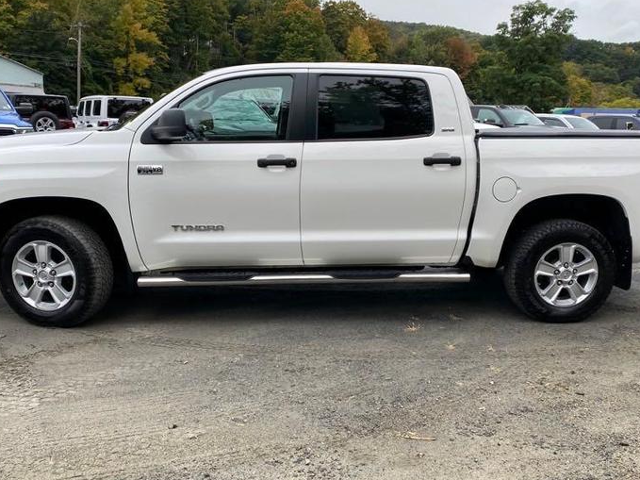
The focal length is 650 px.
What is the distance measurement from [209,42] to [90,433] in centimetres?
7861

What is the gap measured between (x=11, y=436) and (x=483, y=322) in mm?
3430

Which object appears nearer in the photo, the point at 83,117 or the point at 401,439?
the point at 401,439

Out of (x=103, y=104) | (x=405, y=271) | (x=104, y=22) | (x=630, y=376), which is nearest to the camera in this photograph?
(x=630, y=376)

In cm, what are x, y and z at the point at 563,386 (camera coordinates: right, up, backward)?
(148, -89, -394)

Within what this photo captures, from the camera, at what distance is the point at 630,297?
6062 millimetres

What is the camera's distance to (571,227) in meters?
4.92

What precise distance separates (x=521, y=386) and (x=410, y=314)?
152 cm

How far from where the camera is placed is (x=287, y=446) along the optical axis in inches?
125

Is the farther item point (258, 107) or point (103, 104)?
point (103, 104)

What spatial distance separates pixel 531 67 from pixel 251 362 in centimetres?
6180

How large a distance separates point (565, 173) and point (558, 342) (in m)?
1.26

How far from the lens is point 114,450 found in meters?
3.12

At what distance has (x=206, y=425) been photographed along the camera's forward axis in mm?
3369

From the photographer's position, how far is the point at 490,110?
1876 cm

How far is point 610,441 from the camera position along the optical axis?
3.27 meters

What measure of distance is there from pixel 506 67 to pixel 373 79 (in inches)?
2411

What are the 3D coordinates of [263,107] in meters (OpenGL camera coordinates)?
(-0.42, 0.98, -4.79)

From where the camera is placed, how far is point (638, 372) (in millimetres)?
4192

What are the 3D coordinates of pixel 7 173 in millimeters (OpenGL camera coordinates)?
(-2252, 482, -4639)

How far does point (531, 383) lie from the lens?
13.0ft

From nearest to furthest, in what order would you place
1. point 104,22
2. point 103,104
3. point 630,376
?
1. point 630,376
2. point 103,104
3. point 104,22

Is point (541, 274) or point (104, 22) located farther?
point (104, 22)
